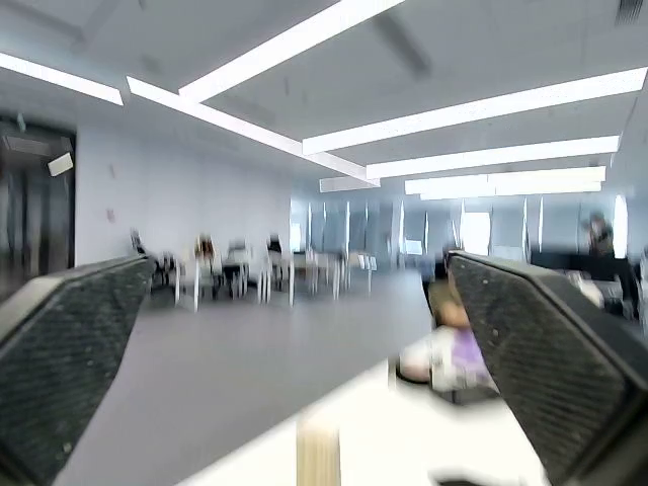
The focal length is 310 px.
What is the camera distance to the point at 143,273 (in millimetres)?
87

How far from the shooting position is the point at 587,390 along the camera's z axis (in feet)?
0.161

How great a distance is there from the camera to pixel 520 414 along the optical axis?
0.213 feet

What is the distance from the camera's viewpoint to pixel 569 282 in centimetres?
6.1

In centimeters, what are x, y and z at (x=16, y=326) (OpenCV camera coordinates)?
(-5.1, 1.2, 5.0)

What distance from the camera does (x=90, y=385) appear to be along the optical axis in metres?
0.067

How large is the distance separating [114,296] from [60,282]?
0.016 meters

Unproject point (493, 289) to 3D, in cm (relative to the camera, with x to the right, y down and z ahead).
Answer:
(4.1, 0.8, 7.3)

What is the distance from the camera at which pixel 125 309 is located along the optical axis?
80 millimetres

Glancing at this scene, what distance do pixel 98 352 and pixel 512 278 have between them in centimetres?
9.3

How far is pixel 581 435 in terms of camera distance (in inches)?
2.00

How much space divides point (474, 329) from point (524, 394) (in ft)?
0.066

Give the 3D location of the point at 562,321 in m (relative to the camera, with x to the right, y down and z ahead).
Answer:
(0.043, 0.012, 0.054)

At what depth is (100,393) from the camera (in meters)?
0.072

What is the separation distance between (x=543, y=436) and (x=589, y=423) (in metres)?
0.012

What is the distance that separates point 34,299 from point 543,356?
95 mm

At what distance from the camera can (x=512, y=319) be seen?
0.218 ft
